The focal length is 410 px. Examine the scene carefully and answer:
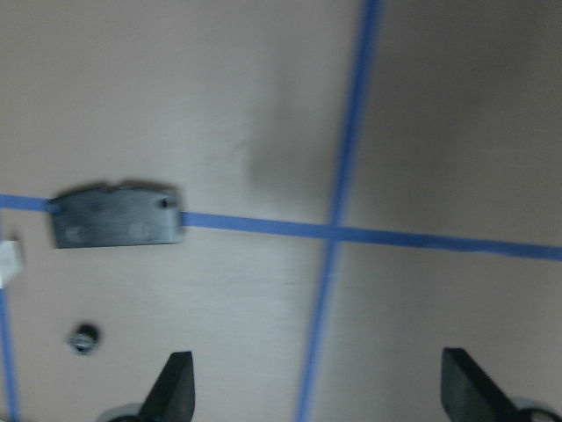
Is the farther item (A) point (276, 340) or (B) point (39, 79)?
(A) point (276, 340)

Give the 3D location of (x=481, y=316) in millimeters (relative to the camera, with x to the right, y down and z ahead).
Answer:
(146, 77, 299)

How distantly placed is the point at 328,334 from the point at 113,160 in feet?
0.655

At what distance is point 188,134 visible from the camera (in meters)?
0.269

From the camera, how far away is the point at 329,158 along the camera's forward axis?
0.269 metres

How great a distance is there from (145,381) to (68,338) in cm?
7.0

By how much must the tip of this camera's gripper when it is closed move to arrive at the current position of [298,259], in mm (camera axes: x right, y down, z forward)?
(-2, -24, 132)

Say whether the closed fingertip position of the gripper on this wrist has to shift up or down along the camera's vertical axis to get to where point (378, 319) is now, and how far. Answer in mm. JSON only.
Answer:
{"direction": "down", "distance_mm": 22}

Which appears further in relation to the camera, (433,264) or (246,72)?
(433,264)

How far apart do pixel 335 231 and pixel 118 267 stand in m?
0.160

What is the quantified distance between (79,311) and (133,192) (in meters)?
0.111

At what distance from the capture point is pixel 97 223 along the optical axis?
279 millimetres

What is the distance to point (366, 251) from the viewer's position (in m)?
0.288

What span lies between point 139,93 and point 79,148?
57 mm

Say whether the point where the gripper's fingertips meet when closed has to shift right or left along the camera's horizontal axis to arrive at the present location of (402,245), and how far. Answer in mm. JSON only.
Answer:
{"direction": "right", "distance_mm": 71}

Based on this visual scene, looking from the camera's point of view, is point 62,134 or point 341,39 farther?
point 62,134

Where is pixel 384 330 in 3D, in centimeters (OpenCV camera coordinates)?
(7.6, 8.8, 30.6)

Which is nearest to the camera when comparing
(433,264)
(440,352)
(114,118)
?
(114,118)

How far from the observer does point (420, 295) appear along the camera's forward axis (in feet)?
0.972

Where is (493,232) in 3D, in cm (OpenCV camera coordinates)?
(14.4, 1.4, 27.9)

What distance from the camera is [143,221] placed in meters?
0.282

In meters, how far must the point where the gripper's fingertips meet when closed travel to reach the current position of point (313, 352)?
0.163

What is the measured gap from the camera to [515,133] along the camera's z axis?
25.9 cm

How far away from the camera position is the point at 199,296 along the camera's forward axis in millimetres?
304

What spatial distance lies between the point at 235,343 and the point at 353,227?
12.9 cm

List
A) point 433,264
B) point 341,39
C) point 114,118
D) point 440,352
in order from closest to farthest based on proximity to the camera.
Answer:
point 341,39
point 114,118
point 433,264
point 440,352

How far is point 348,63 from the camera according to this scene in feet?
0.823
